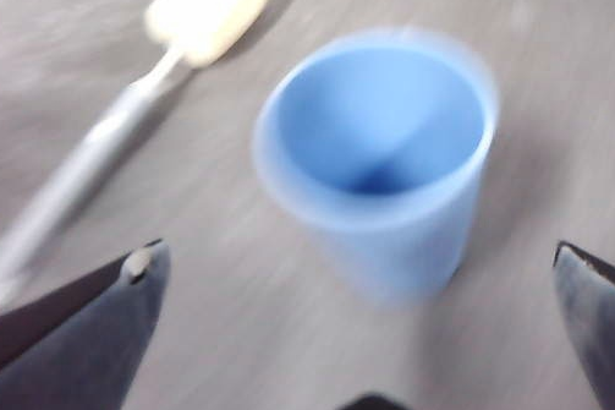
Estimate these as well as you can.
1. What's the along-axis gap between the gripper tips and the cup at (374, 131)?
11.8 cm
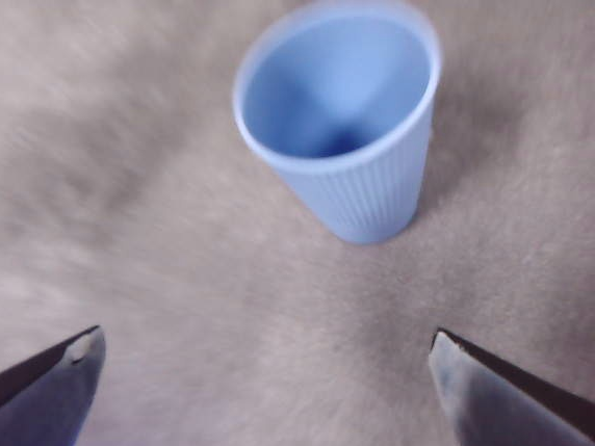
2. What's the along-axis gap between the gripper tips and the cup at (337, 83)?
12.7 cm
